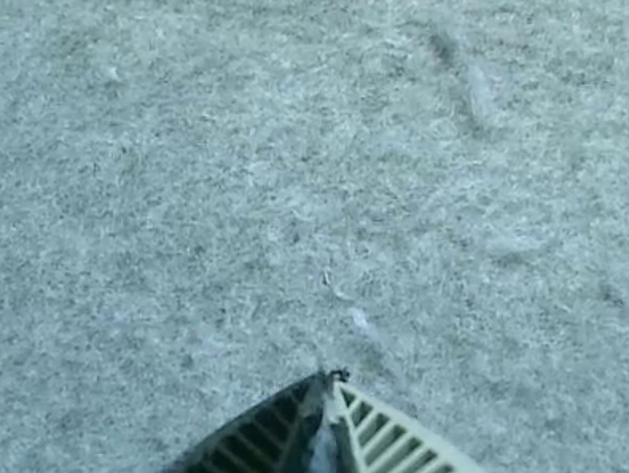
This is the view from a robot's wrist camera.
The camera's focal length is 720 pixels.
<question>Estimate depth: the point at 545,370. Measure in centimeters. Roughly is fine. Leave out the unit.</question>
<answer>17</answer>
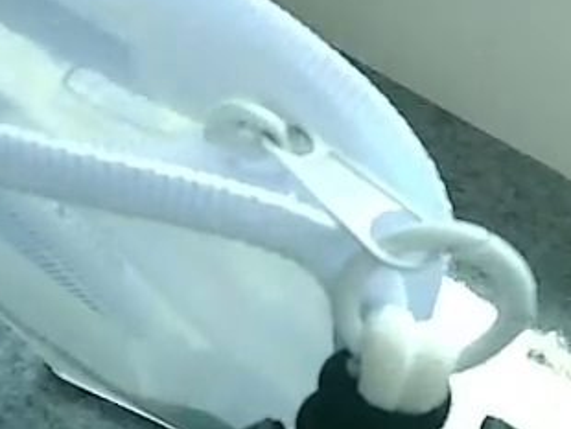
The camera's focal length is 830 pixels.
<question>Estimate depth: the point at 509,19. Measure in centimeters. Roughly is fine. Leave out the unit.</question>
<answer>43</answer>
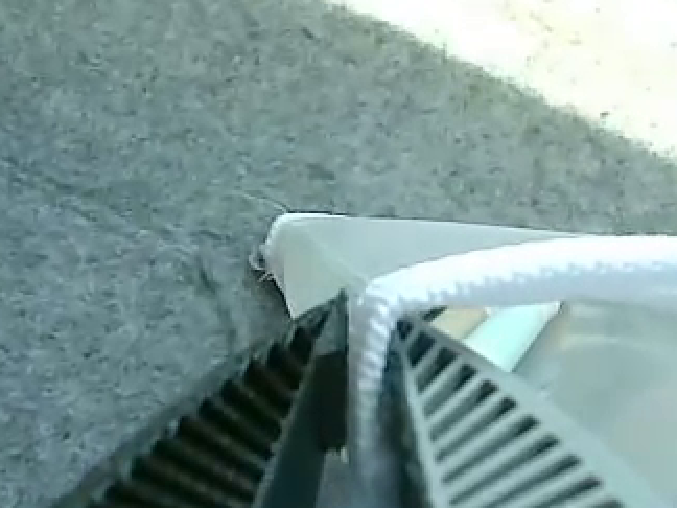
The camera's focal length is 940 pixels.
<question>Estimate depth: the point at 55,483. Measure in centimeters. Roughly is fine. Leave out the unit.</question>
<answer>29</answer>
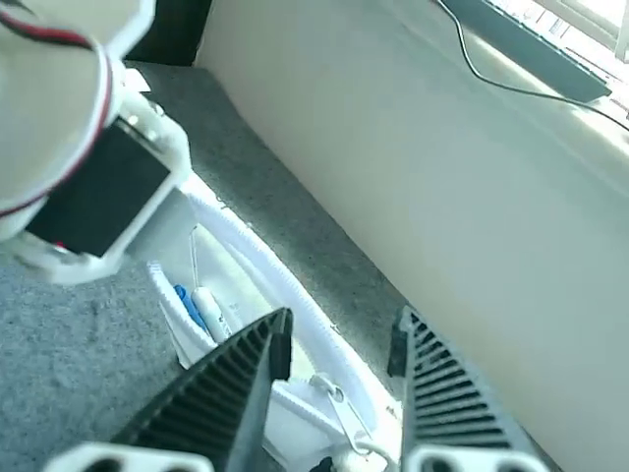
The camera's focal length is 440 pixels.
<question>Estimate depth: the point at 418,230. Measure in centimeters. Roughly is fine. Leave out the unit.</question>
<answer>50</answer>
